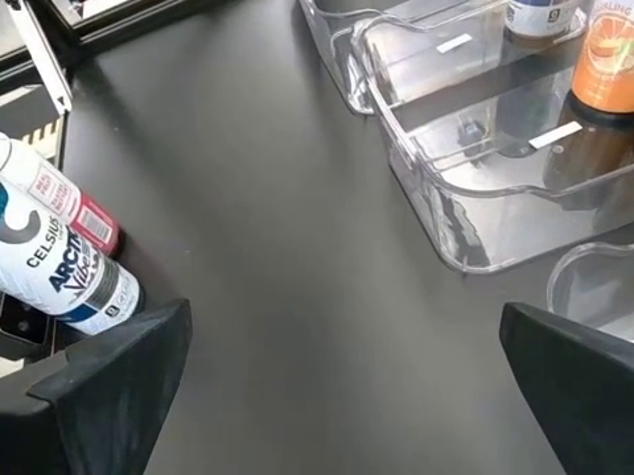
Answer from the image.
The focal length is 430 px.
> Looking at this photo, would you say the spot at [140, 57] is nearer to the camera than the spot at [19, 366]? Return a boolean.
False
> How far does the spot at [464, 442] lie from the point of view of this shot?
In this image, the depth of the spot at [464, 442] is roughly 9.6 inches.
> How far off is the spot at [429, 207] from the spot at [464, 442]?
The real-world distance between the spot at [464, 442] and the spot at [429, 207] is approximately 6.2 inches.
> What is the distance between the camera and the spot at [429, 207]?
Looking through the camera, the spot at [429, 207] is about 12.6 inches away.
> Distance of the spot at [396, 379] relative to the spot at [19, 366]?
Measured in 3D, the distance from the spot at [19, 366] to the spot at [396, 379] is 11.8 inches.
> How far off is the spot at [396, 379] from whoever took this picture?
The estimated depth of the spot at [396, 379] from the camera is 10.7 inches.
